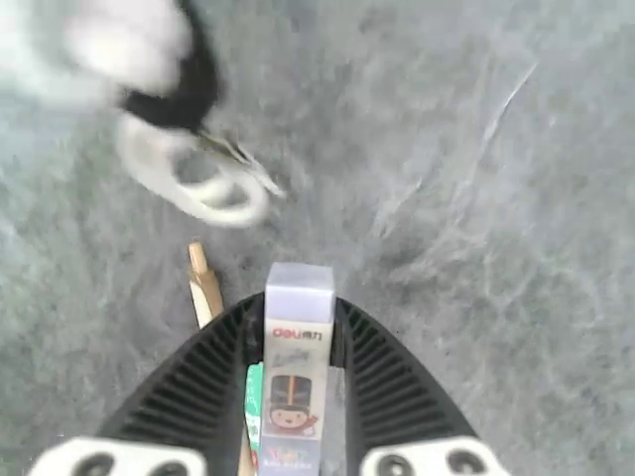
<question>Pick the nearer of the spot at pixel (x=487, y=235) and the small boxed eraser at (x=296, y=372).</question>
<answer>the small boxed eraser at (x=296, y=372)</answer>
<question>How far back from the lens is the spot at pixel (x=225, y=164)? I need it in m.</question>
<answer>around 0.186 metres</answer>
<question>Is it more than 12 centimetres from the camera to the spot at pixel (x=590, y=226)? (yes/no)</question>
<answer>yes</answer>
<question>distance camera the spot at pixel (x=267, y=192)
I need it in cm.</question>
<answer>around 18.8 centimetres</answer>
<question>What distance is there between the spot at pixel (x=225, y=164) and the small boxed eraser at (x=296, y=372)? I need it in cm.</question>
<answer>around 10.0 centimetres</answer>
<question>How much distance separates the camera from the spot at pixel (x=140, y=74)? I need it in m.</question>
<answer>around 0.183 metres</answer>
